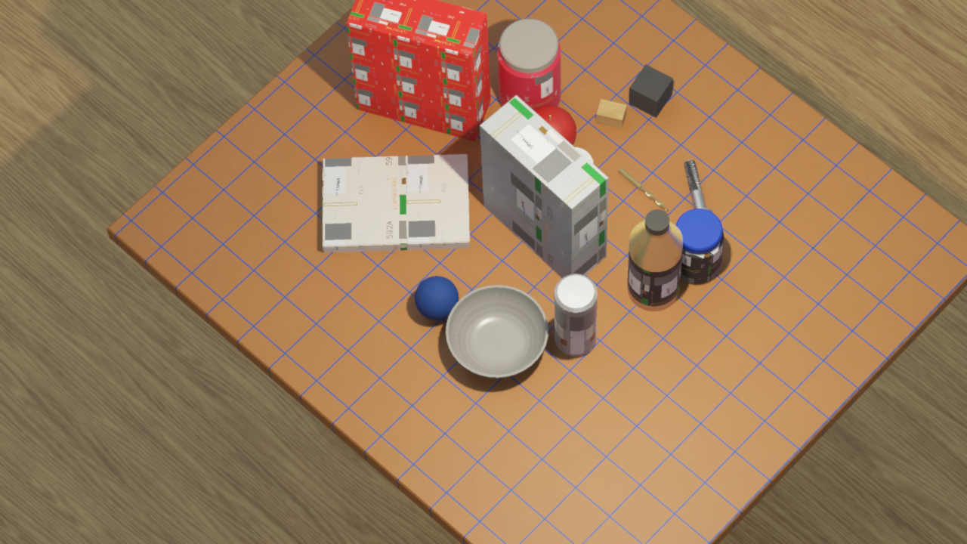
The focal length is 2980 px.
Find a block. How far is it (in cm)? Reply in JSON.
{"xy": [650, 91], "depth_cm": 390.5}
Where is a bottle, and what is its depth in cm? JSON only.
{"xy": [655, 262], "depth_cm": 368.8}
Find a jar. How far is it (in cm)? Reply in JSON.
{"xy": [529, 64], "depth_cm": 381.7}
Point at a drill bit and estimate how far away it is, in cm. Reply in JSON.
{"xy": [641, 188], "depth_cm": 388.2}
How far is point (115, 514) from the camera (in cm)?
451.2
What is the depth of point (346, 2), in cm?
491.7
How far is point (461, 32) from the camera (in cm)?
374.7
